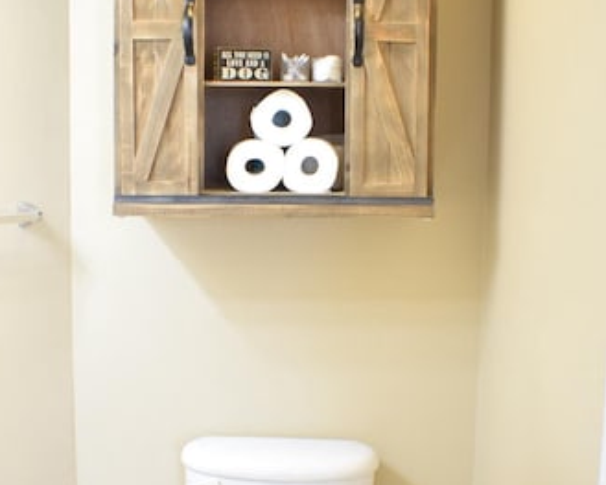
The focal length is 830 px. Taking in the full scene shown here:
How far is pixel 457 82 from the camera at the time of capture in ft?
7.17

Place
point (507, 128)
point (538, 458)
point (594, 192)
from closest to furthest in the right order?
1. point (594, 192)
2. point (538, 458)
3. point (507, 128)

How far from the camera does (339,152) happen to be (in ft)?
6.74

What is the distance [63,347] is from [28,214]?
38 cm

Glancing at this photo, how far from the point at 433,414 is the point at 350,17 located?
107 cm

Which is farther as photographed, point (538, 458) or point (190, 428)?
point (190, 428)

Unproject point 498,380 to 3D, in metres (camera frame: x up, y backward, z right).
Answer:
(-0.34, -2.01, 0.47)

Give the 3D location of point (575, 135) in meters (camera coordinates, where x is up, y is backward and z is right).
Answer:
(0.19, -1.47, 0.48)

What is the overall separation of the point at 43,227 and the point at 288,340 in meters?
0.72

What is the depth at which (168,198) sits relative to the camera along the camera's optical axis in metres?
1.94

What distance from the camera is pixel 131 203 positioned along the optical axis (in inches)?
76.1

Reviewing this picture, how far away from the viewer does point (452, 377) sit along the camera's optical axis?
225cm

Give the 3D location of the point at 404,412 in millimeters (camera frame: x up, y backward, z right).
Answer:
(-463, -2257, 277)

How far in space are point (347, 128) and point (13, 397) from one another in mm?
1122

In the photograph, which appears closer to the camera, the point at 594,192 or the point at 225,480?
the point at 594,192

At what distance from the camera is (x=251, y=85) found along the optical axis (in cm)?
199

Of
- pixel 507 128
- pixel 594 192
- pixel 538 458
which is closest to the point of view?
pixel 594 192

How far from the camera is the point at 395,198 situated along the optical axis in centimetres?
192

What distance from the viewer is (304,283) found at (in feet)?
7.34

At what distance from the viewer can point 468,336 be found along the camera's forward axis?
2.24 meters

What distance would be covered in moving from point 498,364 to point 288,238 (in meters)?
0.64

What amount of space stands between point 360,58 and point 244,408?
0.99m
